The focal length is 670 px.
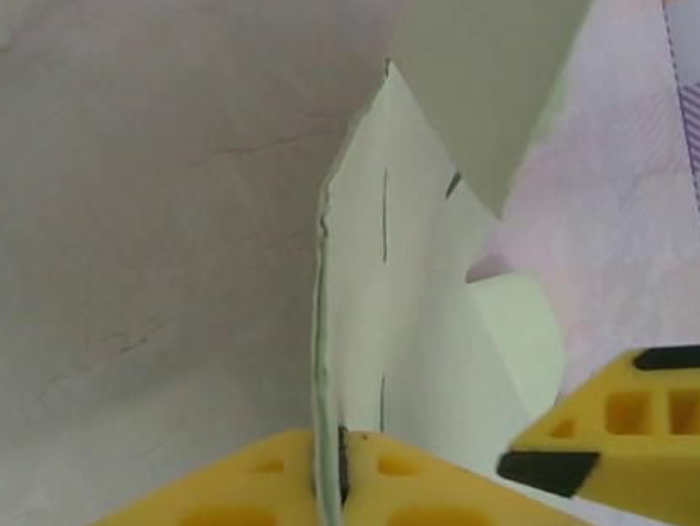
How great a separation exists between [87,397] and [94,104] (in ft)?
0.245

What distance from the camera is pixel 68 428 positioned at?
159mm

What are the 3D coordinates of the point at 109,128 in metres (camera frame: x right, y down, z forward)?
(-0.064, -0.036, 0.173)

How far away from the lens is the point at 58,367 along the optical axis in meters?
0.158

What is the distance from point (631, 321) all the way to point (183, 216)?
36.3 cm

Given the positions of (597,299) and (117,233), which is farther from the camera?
(597,299)

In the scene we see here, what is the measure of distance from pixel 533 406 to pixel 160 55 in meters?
0.235

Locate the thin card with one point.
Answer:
(421, 299)

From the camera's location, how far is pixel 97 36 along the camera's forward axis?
172mm

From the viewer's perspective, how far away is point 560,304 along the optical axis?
0.372 m

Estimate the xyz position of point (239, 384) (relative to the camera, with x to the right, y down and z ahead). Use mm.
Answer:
(-33, 36, 199)

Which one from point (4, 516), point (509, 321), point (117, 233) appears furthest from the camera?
point (509, 321)

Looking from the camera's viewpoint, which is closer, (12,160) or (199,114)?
(12,160)

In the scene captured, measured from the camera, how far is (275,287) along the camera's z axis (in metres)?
0.213

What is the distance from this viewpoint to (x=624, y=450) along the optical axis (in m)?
0.146

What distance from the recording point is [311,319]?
0.734ft

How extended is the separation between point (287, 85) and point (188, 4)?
0.044 m

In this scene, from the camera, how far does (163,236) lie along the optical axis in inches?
7.20
